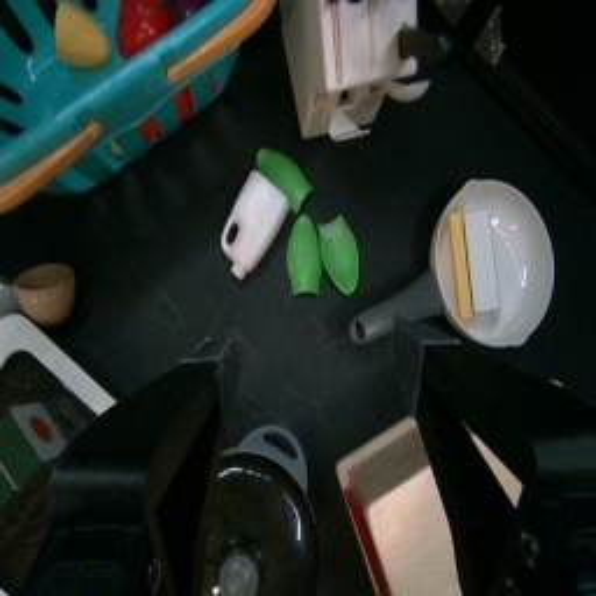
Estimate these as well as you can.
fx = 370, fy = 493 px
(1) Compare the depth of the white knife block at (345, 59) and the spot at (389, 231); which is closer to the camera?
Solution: the white knife block at (345, 59)
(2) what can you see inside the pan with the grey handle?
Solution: a yellow piece and a white piece
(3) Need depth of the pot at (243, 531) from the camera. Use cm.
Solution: about 25.5 cm
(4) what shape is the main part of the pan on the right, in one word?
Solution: round
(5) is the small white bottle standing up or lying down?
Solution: lying down
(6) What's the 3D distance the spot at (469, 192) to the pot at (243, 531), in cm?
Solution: about 29.3 cm
